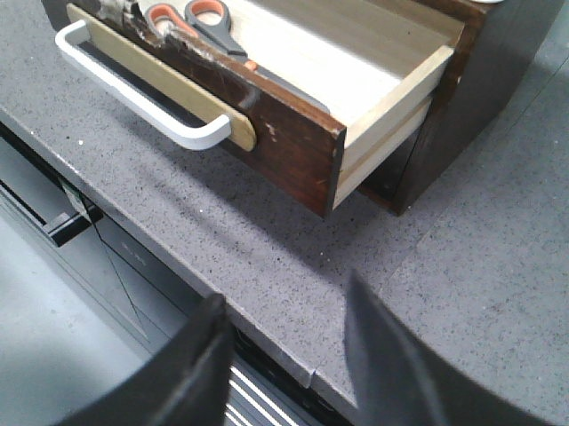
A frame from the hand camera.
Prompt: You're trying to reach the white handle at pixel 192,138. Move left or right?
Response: left

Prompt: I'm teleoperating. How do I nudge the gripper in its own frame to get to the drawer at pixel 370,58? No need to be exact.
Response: right by 7cm, up by 5cm and forward by 30cm

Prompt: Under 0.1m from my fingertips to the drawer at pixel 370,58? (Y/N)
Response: N

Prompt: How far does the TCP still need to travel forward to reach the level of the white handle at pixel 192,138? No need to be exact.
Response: 17cm

